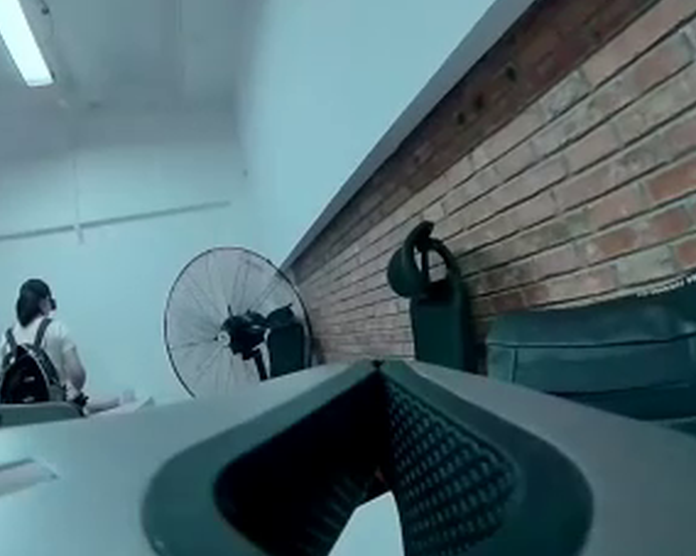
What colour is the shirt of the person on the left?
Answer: White
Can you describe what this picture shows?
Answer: A room with a brick wall, a large fan, some dark objects near the wall and a person wearing a backpack, seen past part of the gripper in the foreground.
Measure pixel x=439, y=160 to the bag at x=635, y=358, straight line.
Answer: around 79.8 cm
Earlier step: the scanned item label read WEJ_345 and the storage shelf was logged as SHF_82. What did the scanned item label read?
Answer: WEJ_345
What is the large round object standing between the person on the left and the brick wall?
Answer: It is a large fan with a wire cage.
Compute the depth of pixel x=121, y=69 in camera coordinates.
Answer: around 228.7 cm
